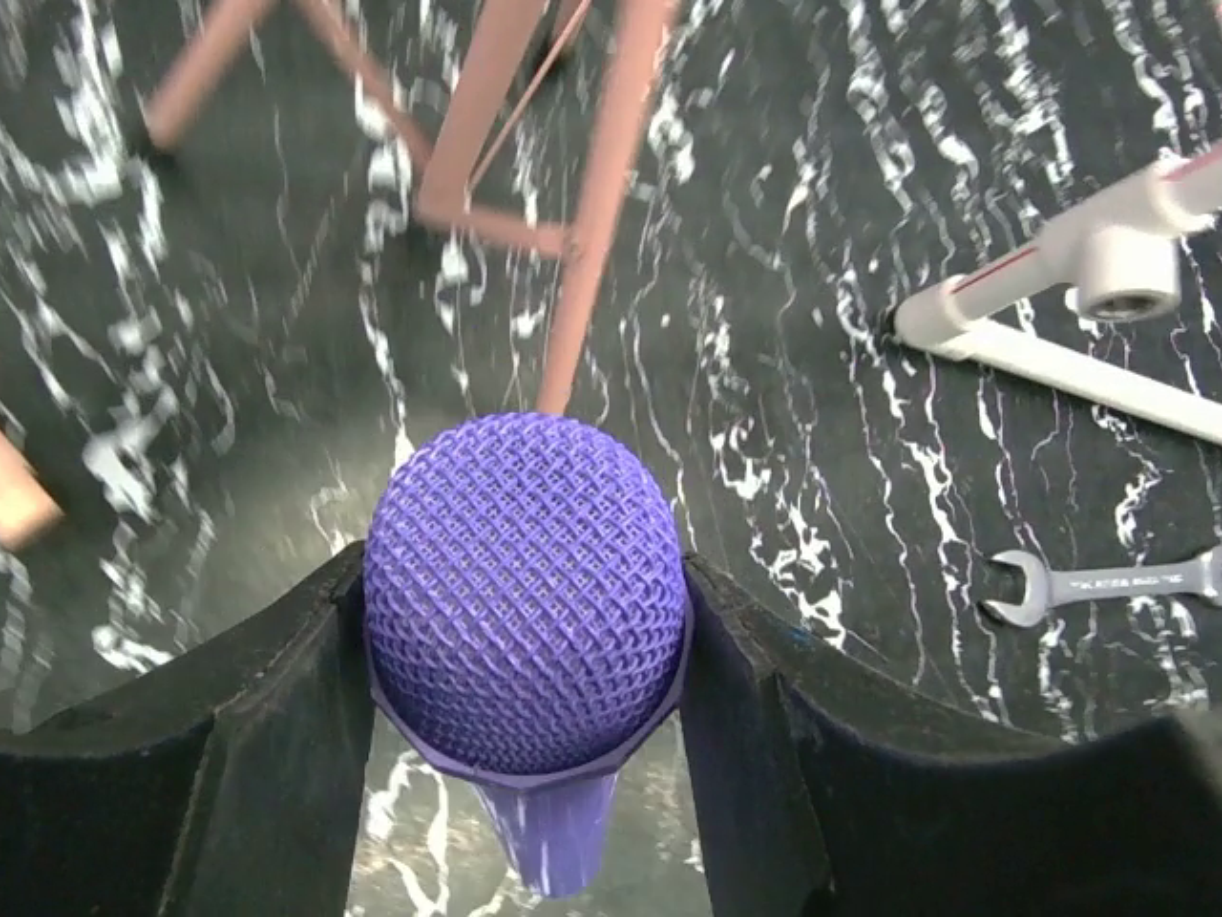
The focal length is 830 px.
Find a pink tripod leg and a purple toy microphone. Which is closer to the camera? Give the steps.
Pink tripod leg: at (625, 81), depth ≈ 23.3 cm
Purple toy microphone: at (524, 574), depth ≈ 11.6 cm
Depths: 11.6 < 23.3
Closer: purple toy microphone
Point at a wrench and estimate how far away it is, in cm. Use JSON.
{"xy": [1194, 577], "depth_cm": 54.6}
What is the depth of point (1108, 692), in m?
0.51
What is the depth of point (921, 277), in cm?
52.8
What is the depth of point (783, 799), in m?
0.08
